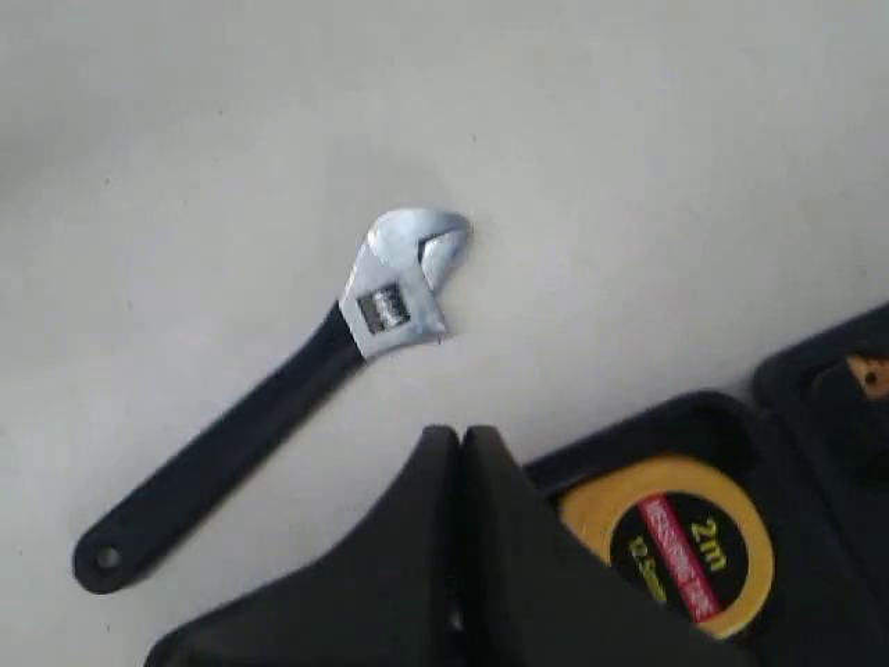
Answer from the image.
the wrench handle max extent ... 13.0 centimetres
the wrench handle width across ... 2.3 centimetres
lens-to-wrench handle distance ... 24.5 centimetres
